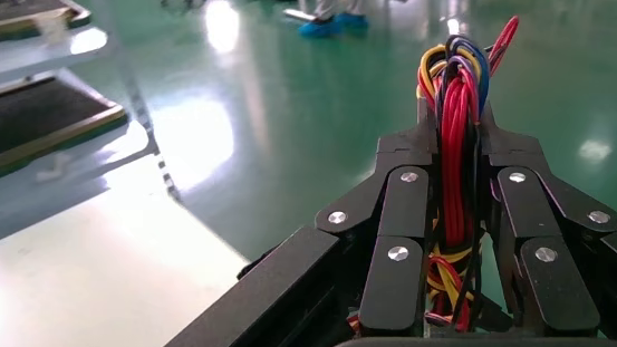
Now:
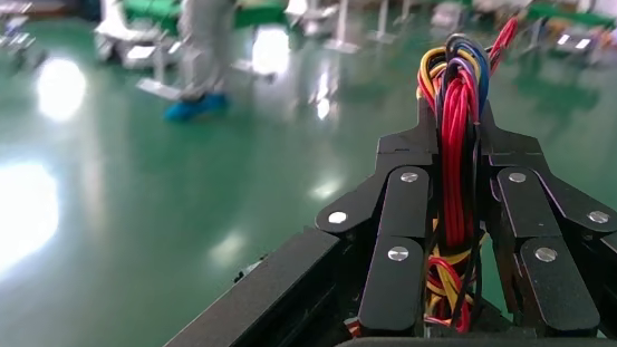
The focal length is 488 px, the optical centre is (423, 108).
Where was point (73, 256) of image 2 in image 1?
[249, 163]
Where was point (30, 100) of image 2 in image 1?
[200, 34]
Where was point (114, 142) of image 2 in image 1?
[270, 65]
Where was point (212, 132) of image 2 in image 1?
[354, 52]
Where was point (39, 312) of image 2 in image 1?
[230, 209]
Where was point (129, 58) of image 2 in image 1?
out of view
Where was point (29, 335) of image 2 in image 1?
[225, 227]
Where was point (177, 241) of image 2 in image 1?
[335, 151]
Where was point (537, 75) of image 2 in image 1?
out of view
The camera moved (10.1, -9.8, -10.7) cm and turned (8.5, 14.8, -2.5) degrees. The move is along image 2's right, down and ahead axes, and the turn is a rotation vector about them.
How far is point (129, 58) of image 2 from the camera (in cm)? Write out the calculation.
Match in image 1: out of view, so can't triangulate
Depth by eye ≈ 416.3 cm
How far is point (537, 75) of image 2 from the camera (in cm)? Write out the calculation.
Match in image 1: out of view, so can't triangulate
Depth by eye ≈ 638.6 cm
